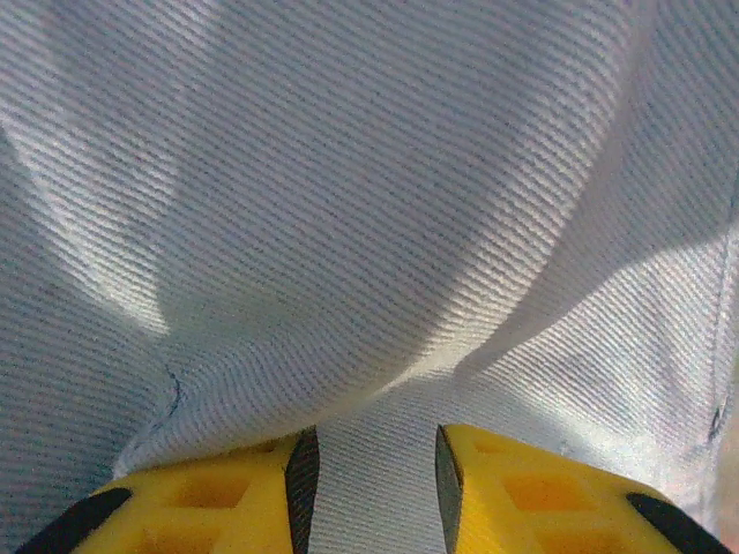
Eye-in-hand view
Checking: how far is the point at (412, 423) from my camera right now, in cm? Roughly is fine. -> It's 10 centimeters away.
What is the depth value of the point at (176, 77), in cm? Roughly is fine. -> 6 centimeters or so.
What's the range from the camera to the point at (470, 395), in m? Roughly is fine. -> Depth: 0.10 meters.
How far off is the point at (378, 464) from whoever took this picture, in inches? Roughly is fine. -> Its depth is about 4 inches.
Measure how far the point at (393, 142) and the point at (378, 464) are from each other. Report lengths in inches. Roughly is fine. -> I'd say 3 inches.
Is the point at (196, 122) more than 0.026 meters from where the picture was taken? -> yes
